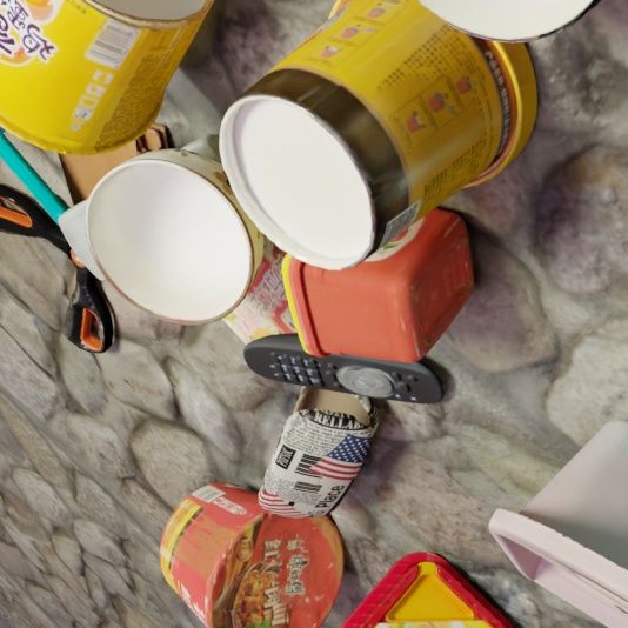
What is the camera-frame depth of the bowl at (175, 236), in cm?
67.9
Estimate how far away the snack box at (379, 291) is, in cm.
59.9
